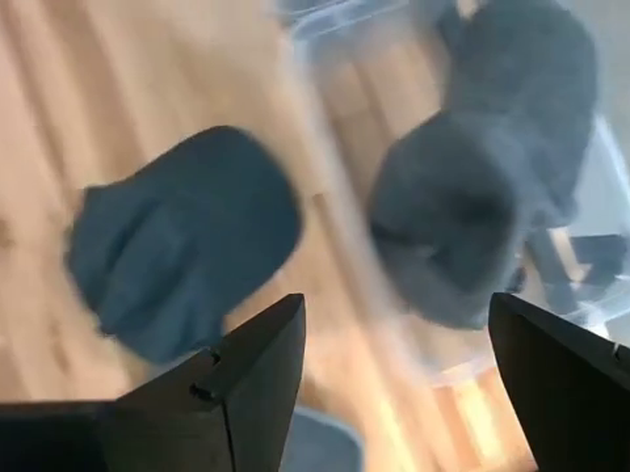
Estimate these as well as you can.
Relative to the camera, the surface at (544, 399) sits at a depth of 7.6cm.
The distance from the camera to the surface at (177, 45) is 43.5cm.
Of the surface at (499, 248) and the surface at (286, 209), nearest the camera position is the surface at (499, 248).
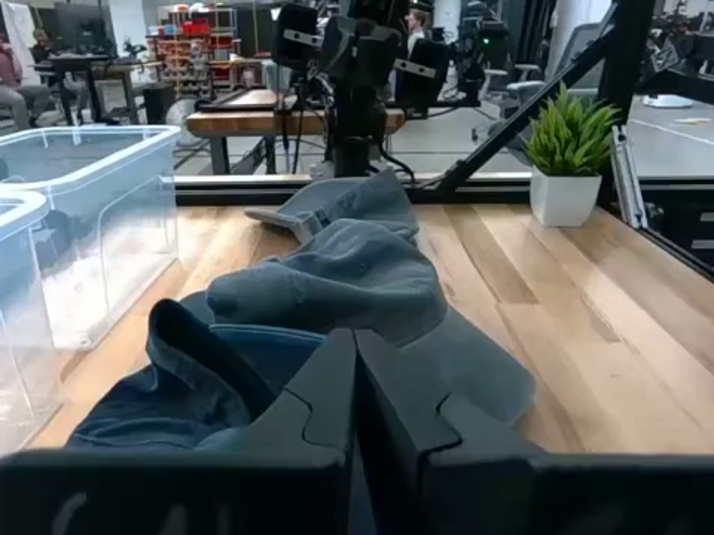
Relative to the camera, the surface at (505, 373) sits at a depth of 32.9cm.
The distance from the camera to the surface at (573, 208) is 65.4cm.
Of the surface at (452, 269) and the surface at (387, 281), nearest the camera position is the surface at (387, 281).
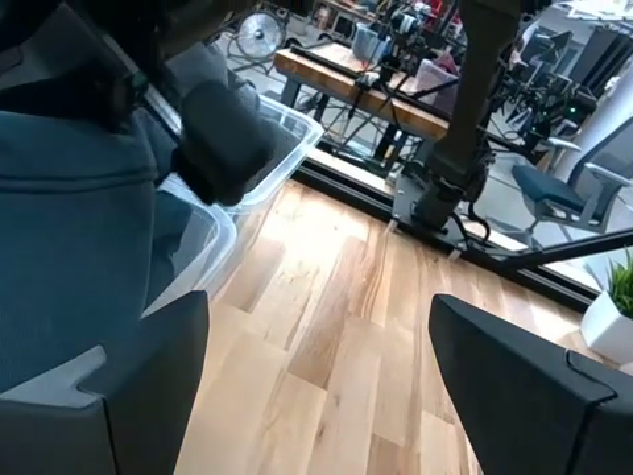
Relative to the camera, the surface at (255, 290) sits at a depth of 44.3cm.
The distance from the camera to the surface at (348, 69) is 180.0cm.
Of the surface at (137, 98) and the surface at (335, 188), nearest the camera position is the surface at (137, 98).
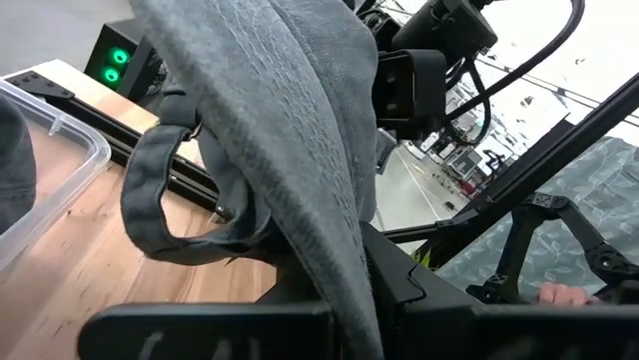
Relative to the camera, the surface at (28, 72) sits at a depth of 47.9cm.
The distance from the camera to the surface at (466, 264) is 252.3cm.
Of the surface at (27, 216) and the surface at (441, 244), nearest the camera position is the surface at (27, 216).
